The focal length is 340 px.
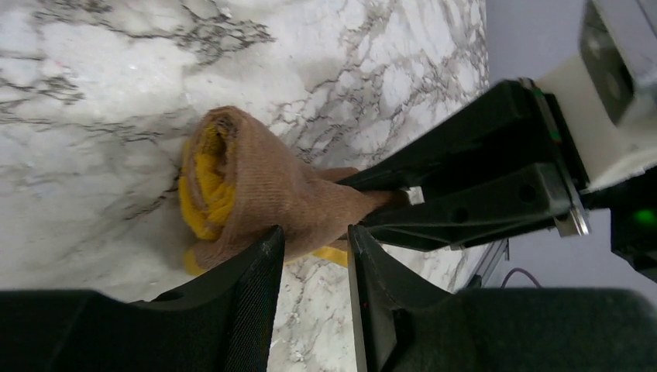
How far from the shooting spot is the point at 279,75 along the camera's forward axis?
0.749 feet

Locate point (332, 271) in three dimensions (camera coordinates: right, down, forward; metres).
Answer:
(0.001, 0.068, 0.282)

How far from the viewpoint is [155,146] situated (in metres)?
0.166

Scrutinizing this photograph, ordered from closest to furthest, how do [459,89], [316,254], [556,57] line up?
[316,254], [459,89], [556,57]

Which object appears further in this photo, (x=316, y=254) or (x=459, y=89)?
(x=459, y=89)

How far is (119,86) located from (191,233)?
0.263 ft

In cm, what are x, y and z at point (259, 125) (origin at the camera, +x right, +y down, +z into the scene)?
(-3.4, -3.0, 15.7)

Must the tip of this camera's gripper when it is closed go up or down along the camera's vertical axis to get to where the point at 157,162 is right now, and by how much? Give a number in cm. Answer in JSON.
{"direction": "up", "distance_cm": 3.2}

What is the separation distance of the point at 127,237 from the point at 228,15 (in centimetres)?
13.5

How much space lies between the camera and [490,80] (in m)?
0.676

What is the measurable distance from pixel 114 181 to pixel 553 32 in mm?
725

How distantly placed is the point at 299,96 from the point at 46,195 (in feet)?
0.524

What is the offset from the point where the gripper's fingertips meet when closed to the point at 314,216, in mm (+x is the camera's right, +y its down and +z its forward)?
(-1, -6, 10)

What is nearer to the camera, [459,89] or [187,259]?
[187,259]

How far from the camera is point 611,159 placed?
14.0cm

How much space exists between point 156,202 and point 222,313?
12.1 centimetres

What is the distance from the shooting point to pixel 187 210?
16.0cm

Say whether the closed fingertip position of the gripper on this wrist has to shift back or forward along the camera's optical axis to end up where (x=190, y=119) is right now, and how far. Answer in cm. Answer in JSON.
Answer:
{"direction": "forward", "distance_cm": 3.1}

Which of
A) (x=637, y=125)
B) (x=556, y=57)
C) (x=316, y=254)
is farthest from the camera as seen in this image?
(x=556, y=57)

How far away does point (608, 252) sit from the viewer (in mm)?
657

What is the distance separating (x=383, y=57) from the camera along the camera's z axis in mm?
334

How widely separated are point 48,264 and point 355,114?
0.234m

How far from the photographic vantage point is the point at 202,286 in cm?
8.1

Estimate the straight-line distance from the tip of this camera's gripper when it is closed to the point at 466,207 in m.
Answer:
0.074

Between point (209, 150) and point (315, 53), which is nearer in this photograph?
point (209, 150)

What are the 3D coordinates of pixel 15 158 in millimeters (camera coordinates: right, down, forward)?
(-120, -12, 126)

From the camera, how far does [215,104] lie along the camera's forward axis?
0.192m
